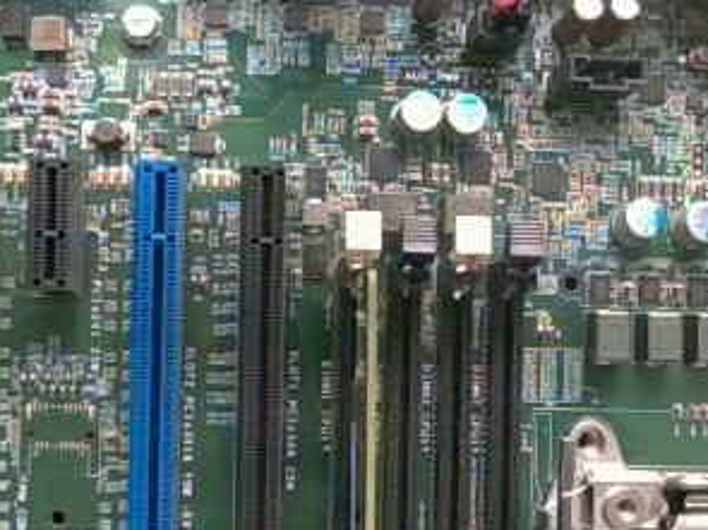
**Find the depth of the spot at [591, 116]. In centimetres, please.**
20.1 cm.

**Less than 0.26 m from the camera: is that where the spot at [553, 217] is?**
Yes.

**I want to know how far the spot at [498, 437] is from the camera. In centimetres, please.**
19.0 cm.

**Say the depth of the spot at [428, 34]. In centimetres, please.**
19.9 cm.

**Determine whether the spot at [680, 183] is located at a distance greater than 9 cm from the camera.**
Yes.

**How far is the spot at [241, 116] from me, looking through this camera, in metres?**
0.193 m.

